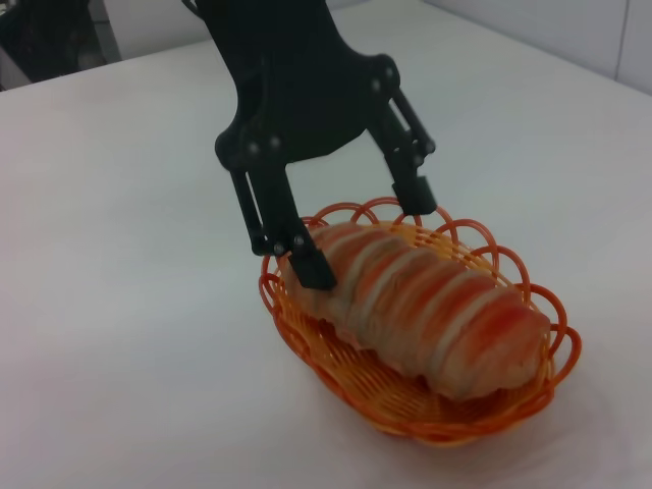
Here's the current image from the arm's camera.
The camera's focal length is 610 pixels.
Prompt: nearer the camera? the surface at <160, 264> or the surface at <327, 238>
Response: The surface at <327, 238>

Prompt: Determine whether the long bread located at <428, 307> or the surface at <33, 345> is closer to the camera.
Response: The long bread located at <428, 307>

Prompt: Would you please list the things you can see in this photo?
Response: A black gripper, a striped bread-like loaf, an orange woven basket and a white surface.

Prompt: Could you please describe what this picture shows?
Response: A black robotic gripper reaches over a bread-like loaf with pale and reddish-brown stripes, which sits in an orange woven basket on a white surface.

